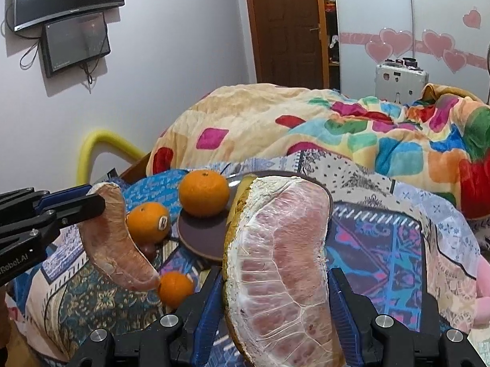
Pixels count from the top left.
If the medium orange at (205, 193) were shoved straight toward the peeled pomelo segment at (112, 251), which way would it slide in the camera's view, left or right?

left

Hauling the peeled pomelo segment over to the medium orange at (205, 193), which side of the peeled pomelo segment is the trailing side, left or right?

left

